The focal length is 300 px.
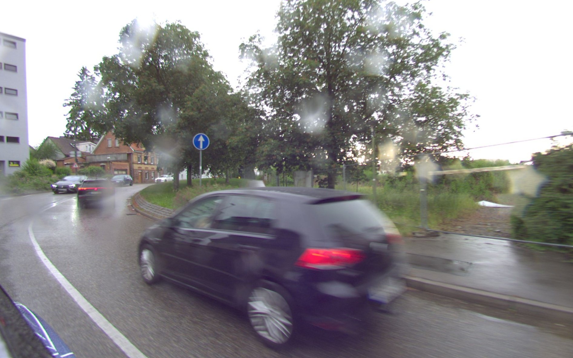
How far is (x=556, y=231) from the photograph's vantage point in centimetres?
561

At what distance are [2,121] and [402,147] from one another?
143 feet

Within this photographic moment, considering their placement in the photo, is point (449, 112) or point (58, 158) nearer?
point (449, 112)

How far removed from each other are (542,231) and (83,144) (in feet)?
219

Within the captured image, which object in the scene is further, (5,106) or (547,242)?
(5,106)

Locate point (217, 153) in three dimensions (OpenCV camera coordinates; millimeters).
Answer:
(-4220, -1491, 18299)

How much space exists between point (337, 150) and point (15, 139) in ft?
132

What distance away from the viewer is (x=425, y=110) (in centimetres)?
1122

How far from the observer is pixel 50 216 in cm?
1352

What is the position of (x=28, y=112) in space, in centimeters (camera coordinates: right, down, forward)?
(-3129, -786, 3612)

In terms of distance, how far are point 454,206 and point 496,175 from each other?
38.9 feet

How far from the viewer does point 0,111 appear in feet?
111

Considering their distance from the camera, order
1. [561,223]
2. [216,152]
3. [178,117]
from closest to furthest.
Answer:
1. [561,223]
2. [178,117]
3. [216,152]

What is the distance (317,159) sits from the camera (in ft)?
49.9

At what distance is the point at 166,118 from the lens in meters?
18.4

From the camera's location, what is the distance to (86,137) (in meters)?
61.3

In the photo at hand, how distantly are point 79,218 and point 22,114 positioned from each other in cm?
3367

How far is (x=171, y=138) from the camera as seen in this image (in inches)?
699

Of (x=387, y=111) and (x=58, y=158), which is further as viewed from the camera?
(x=58, y=158)

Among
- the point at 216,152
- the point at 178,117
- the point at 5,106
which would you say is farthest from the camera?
the point at 5,106

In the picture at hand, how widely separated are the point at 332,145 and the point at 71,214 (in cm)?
1284

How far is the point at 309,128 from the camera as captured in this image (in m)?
13.4

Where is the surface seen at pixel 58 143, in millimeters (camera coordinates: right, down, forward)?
(-40471, -6097, 52877)
